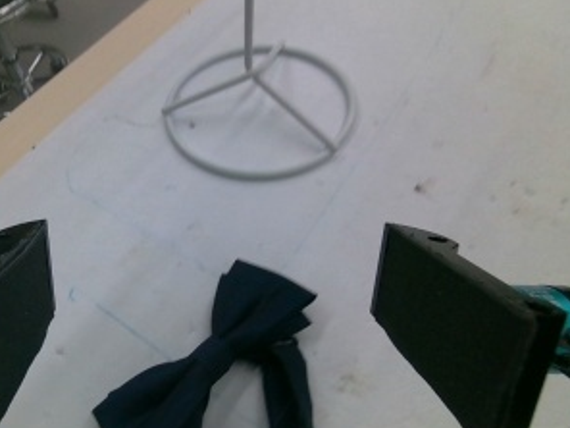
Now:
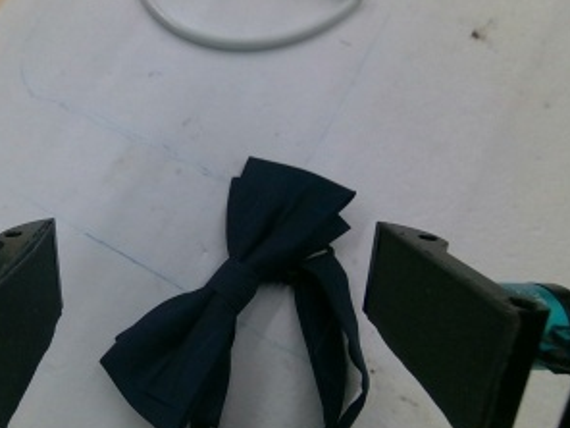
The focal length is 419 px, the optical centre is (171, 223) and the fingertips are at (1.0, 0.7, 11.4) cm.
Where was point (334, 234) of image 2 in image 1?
[297, 327]
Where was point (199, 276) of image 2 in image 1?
[185, 350]
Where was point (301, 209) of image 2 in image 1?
[272, 303]
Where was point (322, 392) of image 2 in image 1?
out of view
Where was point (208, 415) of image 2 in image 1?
out of view
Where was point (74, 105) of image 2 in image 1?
[104, 203]
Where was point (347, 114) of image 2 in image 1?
[317, 235]
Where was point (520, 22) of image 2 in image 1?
[451, 182]
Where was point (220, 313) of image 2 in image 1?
[197, 378]
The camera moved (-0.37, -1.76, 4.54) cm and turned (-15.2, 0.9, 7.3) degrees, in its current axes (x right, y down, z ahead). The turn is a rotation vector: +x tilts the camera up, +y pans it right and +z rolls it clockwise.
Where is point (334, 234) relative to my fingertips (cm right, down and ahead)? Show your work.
Match in image 1: (297, 327)
Lens distortion: small
With the camera's turn undone = (297, 327) rotated by (15.2, -0.9, -7.3) degrees = (292, 198)
Shift in x = 292 - 334 = -42 px
Pixels from centre = 292 - 171 = 121 px
Depth = (focal length × move right - pixels from centre × move ahead) / shift = (419 × (-0.37) - 121 × 4.54) / (-42) = (-155.03 - 549.34) / (-42) = -704.37 / (-42) = 16.8 cm
Right of the camera = (x - centre x) × depth / focal length = (334 - 171) × 16.8 / 419 = 6.5 cm
Down from the camera = (y - centre y) × depth / focal length = (234 - 223) × 16.8 / 419 = 0.4 cm
Offset = (right, down, depth) - fingertips = (6.5, 0.4, 16.8) - (1.0, 0.7, 11.4) = (5.5, -0.3, 5.4) cm
Is that point where the fingertips would close? no
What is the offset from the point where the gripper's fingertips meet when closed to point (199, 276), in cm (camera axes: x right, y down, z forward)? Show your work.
Match in image 1: (185, 350)
Lens distortion: small
With the camera's turn undone = (185, 350) rotated by (15.2, -0.9, -7.3) degrees = (186, 233)
Shift in y = 233 - 276 = -43 px
Pixels from centre = 233 - 223 = 10 px
Depth = (focal length × move down - pixels from centre × move ahead) / shift = (419 × (-1.76) - 10 × 4.54) / (-43) = (-737.44 - 45.4) / (-43) = -782.84 / (-43) = 18.2 cm
Right of the camera = (x - centre x) × depth / focal length = (199 - 171) × 18.2 / 419 = 1.2 cm
Down from the camera = (y - centre y) × depth / focal length = (276 - 223) × 18.2 / 419 = 2.3 cm
Offset = (right, down, depth) - fingertips = (1.2, 2.3, 18.2) - (1.0, 0.7, 11.4) = (0.2, 1.6, 6.8) cm
Is that point where the fingertips would close? no
